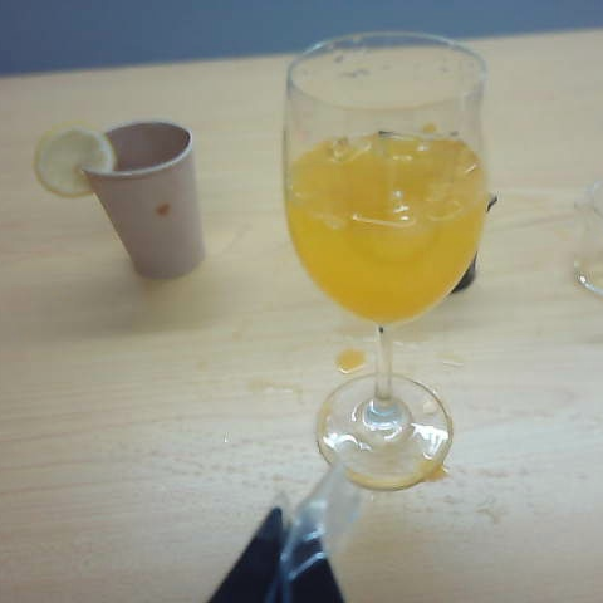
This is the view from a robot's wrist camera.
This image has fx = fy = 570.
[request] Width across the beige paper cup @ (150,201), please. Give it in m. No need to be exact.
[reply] around 0.06 m
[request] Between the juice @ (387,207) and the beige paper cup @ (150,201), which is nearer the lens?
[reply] the juice
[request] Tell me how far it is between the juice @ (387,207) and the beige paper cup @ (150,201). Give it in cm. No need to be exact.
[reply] around 23 cm
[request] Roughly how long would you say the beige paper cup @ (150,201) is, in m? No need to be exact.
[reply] around 0.11 m
